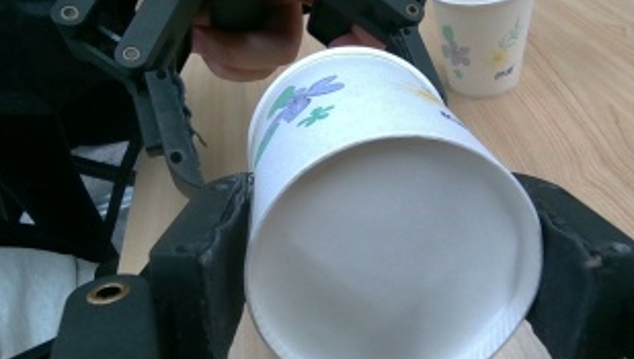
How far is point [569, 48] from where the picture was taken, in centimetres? 34.1 centimetres
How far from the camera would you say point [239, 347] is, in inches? 9.5 inches
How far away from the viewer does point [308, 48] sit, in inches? 17.6 inches
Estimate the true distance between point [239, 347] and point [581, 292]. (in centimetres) 20.6 centimetres
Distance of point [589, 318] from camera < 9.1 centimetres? yes
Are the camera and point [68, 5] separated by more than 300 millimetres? no
